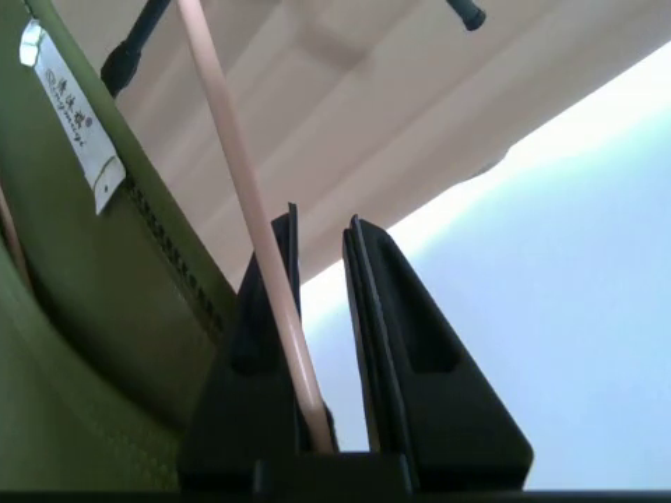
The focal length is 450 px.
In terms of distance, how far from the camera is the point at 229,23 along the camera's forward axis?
2.628 feet

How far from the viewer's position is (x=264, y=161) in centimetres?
111.4

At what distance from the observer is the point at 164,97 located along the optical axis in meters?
0.888

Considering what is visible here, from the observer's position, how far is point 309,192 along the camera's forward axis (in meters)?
1.222

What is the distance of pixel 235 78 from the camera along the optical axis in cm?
89.4
